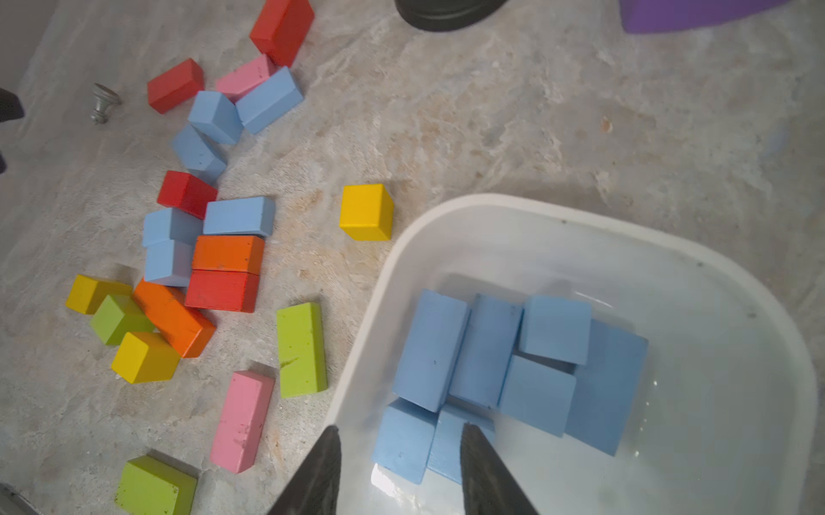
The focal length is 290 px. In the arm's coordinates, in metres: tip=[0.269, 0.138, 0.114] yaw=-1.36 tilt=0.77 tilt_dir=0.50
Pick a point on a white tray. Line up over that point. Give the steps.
White tray: pixel (445, 213)
Where the gripper would land: (436, 406)
Offset right in the image ~ 0.012 m
Offset up in the image ~ 0.091 m
Image right, in the arm's axes = (cos(yaw), sin(yaw)) = (cos(-1.36), sin(-1.36)) = (0.209, -0.978)
Image up, in the arm's axes = (-sin(yaw), cos(yaw)) = (0.978, 0.209)
Move = offset right * image right + offset up * image up = 0.012 * (0.209, -0.978) + 0.091 * (0.978, 0.209) = (0.092, 0.007) m
Target = tip + move = (0.269, 0.138) + (0.092, 0.007) = (0.361, 0.145) m
Distance to move = sqrt(0.092**2 + 0.007**2) = 0.092 m
Lined up before moving (within 0.02 m)? 0.092 >= 0.02, so no
